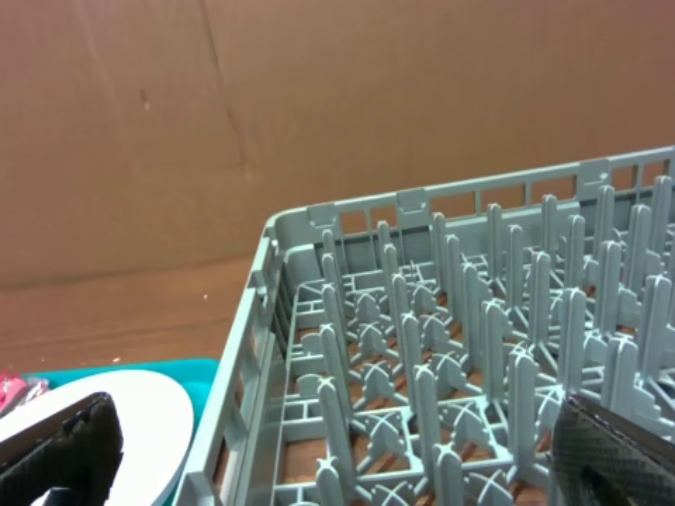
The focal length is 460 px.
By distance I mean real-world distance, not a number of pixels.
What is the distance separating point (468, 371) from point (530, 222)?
0.618 feet

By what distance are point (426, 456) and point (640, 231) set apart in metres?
0.27

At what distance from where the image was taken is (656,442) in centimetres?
7.1

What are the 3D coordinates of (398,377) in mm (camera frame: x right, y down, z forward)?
(48, 97, 356)

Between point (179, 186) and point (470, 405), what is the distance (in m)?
0.46

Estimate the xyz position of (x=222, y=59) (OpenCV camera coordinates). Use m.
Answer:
(-0.134, -0.227, 0.531)

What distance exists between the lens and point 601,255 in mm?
335

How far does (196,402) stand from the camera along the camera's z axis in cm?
37.8

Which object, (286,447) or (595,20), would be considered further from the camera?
(595,20)

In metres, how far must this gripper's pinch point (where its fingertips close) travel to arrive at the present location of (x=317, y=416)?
0.26

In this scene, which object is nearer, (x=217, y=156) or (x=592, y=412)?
(x=592, y=412)

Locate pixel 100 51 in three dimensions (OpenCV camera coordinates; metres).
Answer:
(-0.279, -0.238, 0.530)

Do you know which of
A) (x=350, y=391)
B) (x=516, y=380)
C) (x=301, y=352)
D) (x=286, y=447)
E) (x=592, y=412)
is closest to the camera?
(x=592, y=412)

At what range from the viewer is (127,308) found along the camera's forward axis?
22.13 inches

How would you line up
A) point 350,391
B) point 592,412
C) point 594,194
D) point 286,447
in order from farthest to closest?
point 594,194 > point 350,391 > point 286,447 > point 592,412

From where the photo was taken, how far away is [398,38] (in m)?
0.52

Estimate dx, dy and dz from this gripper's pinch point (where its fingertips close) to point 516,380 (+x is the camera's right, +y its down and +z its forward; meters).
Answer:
(0.096, 0.033, 0.148)

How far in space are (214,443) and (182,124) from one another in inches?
17.91

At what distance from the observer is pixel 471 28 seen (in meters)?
0.51

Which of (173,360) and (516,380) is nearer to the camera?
(516,380)

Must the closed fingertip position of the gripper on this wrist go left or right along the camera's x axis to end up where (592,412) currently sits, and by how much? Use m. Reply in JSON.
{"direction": "right", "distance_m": 0.047}

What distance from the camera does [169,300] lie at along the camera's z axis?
56.6 centimetres

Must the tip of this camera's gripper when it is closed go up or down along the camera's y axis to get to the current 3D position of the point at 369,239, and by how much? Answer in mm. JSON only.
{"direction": "up", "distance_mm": 49}

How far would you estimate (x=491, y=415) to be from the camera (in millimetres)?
309

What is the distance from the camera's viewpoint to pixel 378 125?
0.56 metres

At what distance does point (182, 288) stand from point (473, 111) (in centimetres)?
42.5

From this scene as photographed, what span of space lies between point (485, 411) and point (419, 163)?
348 millimetres
